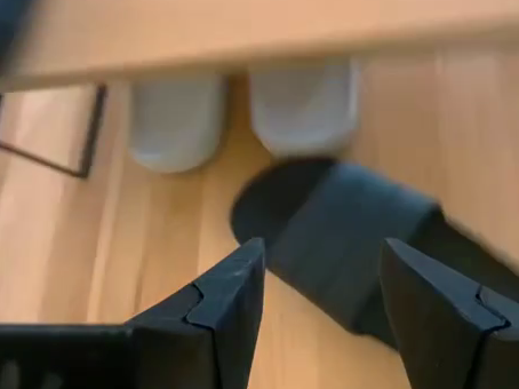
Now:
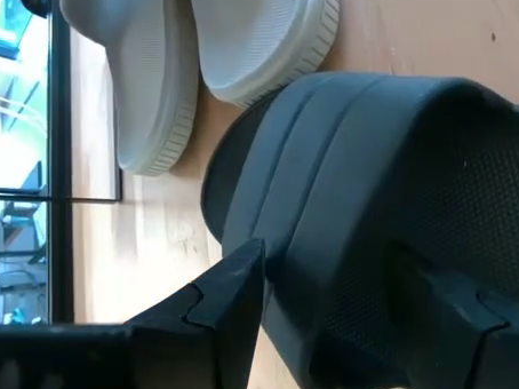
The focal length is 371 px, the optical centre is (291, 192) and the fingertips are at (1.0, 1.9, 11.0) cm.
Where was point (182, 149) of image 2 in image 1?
[195, 165]
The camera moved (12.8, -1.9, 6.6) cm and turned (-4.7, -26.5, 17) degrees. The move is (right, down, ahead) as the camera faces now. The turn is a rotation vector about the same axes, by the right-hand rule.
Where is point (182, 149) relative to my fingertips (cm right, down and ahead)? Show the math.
In image 1: (195, 165)
Lens distortion: small
With the camera's turn undone = (195, 165) rotated by (4.7, 26.5, -17) degrees = (359, 138)
Disparity in x = 359 - 182 = 177 px
Pixels from centre = 359 - 291 = 68 px
Depth = (focal length * move right - pixels from centre * move ahead) / disparity = (371 * 12.8 - 68 * 6.6) / 177 = (4748.8 - 448.8) / 177 = 4300 / 177 = 24.3 cm
Right of the camera = (x - centre x) * depth / focal length = (182 - 291) * 24.3 / 371 = -7.1 cm
Down from the camera = (y - centre y) * depth / focal length = (149 - 192) * 24.3 / 371 = -2.8 cm
From the fingertips = (right, down, depth) - fingertips = (-7.1, -2.8, 24.3) - (1.0, 1.9, 11.0) = (-8.1, -4.7, 13.3) cm
Is that point where the fingertips would close? no
